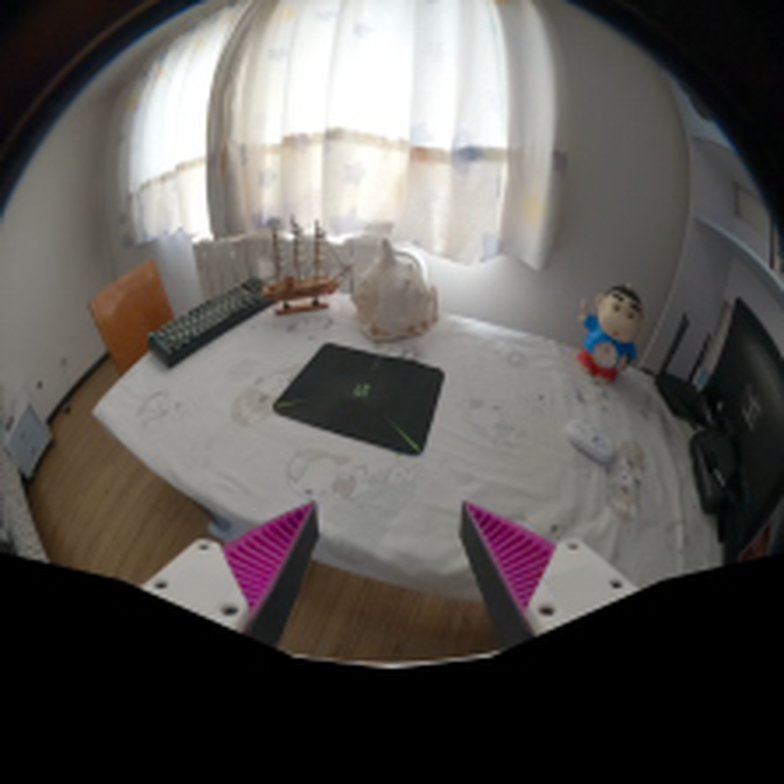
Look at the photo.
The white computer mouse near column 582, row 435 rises 2.5 centimetres from the table.
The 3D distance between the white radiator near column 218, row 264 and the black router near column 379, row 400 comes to 97.9 centimetres.
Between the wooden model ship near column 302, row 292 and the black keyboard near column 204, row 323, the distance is 24.2 centimetres.
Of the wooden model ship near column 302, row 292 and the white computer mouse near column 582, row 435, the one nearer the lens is the white computer mouse.
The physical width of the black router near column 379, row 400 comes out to 24.2 centimetres.
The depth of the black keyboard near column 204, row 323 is 58.6 centimetres.
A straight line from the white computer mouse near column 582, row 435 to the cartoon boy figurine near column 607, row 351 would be 24.3 centimetres long.
